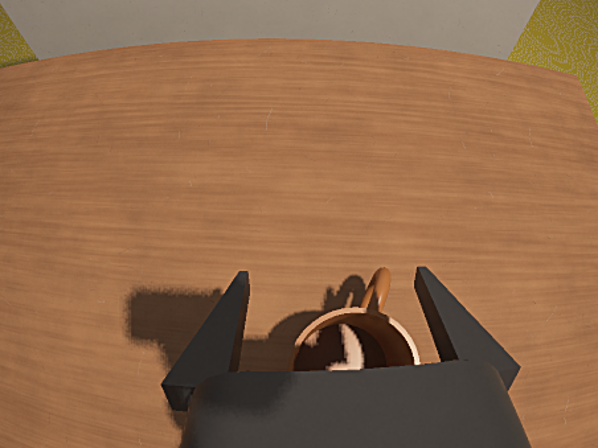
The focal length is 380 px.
what's the real distance the mug at (355, 338) to the point at (371, 313)
Use centimeters. Roughly is fine. Leave out the unit. 8
what's the real distance the point at (413, 325) to the point at (4, 123)
Use centimeters. Roughly is fine. Leave out the unit. 52
what's the real distance the point at (455, 7) to the point at (144, 268)
Use centimeters. Roughly is fine. Leave out the unit. 59
what's the real distance the point at (57, 87) to the point at (69, 9)
Use centimeters. Roughly is fine. Leave out the unit. 27
How far does the point at (144, 268) lie from the point of view of this shot (centimeters)? Roughly is fine. Leave out the unit. 31
Can you tell how far the mug at (355, 338) is from the camera (centimeters)? Roughly is fine. Leave out the unit. 28
Distance from camera to the point at (4, 123): does it exceed 16cm? (Y/N) Y
